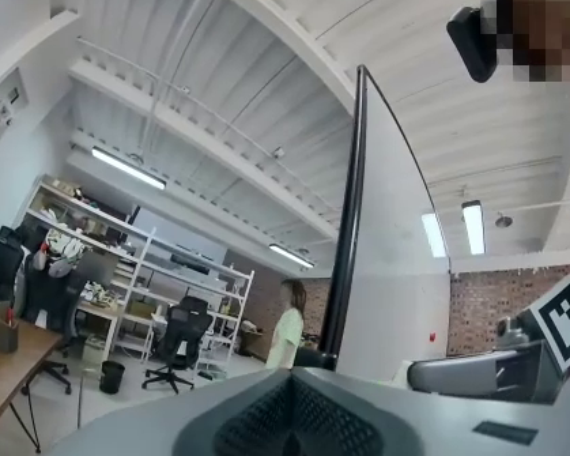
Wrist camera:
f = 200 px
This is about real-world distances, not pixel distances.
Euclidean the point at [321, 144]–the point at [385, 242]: 2.34 m
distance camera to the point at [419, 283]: 0.46 m
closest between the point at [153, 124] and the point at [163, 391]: The point at [163, 391]
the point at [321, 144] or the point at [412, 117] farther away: The point at [321, 144]
